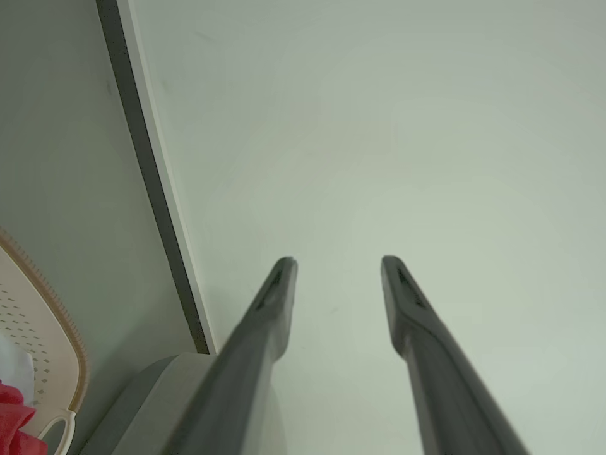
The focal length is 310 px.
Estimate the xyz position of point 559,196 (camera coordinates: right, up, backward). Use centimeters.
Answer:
(51.9, 6.4, -56.9)

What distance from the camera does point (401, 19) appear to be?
1.638 ft

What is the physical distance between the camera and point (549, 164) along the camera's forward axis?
54.7 cm

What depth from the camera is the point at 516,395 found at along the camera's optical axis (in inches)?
33.38

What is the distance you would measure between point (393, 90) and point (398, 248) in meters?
0.331

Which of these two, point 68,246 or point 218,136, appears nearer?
point 68,246

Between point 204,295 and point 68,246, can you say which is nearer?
point 68,246

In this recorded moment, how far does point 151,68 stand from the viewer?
61.2 cm

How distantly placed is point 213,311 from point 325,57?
704 mm

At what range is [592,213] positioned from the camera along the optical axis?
1.857ft

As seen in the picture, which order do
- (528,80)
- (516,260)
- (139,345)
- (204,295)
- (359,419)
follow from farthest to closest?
(359,419) > (204,295) > (139,345) > (516,260) > (528,80)

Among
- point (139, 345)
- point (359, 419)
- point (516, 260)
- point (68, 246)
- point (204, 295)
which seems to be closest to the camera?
point (68, 246)

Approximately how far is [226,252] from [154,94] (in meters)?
0.372

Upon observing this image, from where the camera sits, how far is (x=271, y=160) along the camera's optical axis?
0.654 meters

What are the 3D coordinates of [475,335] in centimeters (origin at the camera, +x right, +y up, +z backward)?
(46.3, -29.2, -77.0)

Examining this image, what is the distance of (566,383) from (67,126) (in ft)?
4.423

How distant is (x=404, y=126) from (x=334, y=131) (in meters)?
0.132

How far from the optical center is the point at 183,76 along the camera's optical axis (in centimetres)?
60.8

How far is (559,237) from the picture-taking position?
23.78 inches

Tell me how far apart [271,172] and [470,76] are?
413 mm

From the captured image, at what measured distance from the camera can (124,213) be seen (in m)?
0.679

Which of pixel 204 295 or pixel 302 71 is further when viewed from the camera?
pixel 204 295

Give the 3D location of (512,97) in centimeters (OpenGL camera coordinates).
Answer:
(37.1, 23.2, -51.3)
